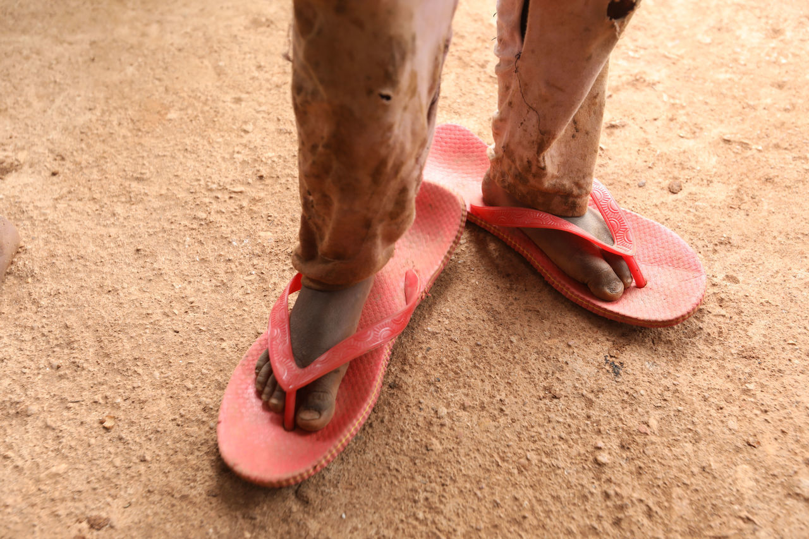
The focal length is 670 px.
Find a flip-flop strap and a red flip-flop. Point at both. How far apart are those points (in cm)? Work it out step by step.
Flip-flop strap: pixel (567, 227), depth ≈ 44.1 cm
Red flip-flop: pixel (363, 349), depth ≈ 37.8 cm
Gap in the image plane ≈ 15.0 cm
Depth gap = 44.1 - 37.8 = 6.3 cm
Total distance = √(gap in the image plane² + depth gap²) = √(15.0² + 6.3²) = 16.3 cm
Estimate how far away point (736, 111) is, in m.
0.616
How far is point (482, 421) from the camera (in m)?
0.399
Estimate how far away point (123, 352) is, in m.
0.426
